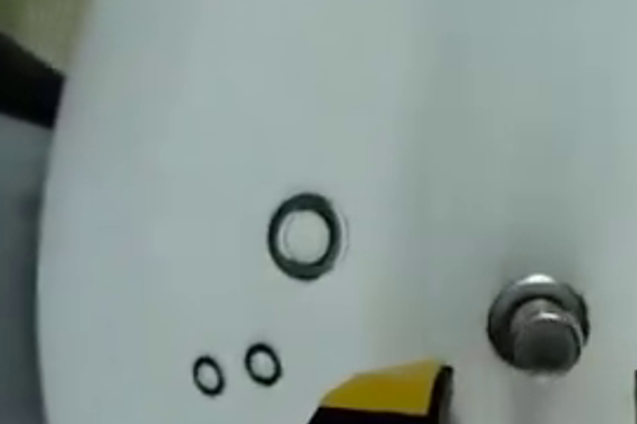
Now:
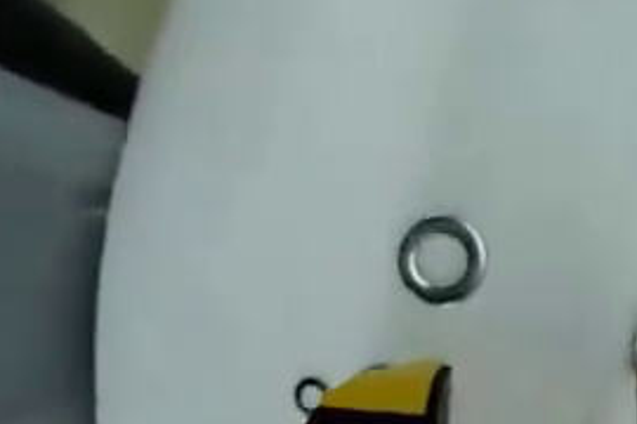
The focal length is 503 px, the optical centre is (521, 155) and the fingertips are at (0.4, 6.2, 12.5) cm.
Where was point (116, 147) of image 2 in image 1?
[44, 157]
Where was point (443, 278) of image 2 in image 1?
[324, 258]
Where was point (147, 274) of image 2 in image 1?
[76, 274]
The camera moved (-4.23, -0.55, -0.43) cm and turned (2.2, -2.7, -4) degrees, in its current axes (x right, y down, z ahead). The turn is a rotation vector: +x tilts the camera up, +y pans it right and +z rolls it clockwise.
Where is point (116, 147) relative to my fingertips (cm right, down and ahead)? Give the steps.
In image 1: (44, 157)
Lens distortion: too large to triangulate
Depth ≈ 21.1 cm
Right of the camera ≈ -22.3 cm
Down from the camera ≈ -0.5 cm
Offset = (right, down, depth) − fingertips = (-22.3, -0.5, 21.1) − (0.4, 6.2, 12.5) = (-22.7, -6.7, 8.6) cm
Is that point where the fingertips would close? no
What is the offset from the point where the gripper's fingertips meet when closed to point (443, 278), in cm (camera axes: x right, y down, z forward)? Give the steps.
In image 1: (324, 258)
Lens distortion: too large to triangulate
Depth ≈ 18.8 cm
Right of the camera = (x − centre x) × depth ÷ focal length = (443 − 521) × 18.8 ÷ 503 = -2.9 cm
Down from the camera = (y − centre y) × depth ÷ focal length = (278 − 155) × 18.8 ÷ 503 = 4.6 cm
Offset = (right, down, depth) − fingertips = (-2.9, 4.6, 18.8) − (0.4, 6.2, 12.5) = (-3.3, -1.6, 6.3) cm
Is that point where the fingertips would close? no
